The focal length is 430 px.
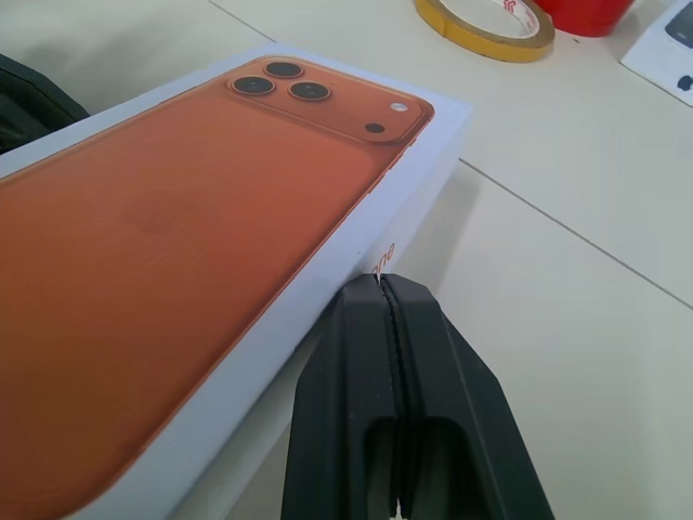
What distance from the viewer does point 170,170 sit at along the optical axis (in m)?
0.109

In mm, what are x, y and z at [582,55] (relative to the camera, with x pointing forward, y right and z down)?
(349, 200, -168)

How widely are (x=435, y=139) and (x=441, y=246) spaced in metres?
0.066

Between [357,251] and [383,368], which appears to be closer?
[383,368]

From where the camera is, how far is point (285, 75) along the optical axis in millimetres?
152

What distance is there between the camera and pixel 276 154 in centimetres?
11.8

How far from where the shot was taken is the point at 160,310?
3.15 inches

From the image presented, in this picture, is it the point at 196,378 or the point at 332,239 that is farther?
the point at 332,239

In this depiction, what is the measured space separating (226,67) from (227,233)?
8.9 cm

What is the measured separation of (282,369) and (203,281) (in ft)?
0.081

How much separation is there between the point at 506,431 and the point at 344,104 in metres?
0.114

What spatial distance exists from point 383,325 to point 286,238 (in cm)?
3.3

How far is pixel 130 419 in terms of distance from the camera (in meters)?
0.066

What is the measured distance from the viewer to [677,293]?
0.204 m

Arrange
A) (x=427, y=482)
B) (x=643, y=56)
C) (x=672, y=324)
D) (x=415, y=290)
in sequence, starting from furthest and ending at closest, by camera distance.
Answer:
(x=643, y=56) > (x=672, y=324) > (x=415, y=290) > (x=427, y=482)

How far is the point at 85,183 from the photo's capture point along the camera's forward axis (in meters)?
0.102

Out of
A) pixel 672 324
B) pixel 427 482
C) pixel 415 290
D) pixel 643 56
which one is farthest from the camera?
pixel 643 56

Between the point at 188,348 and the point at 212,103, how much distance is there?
0.090m

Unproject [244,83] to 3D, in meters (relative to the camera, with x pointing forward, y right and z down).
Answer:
(0.146, -0.033, -0.060)

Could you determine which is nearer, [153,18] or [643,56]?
[153,18]

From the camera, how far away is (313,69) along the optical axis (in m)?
0.156

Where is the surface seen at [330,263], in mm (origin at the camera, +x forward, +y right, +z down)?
(91, -2, 1)

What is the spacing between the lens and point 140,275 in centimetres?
8.5
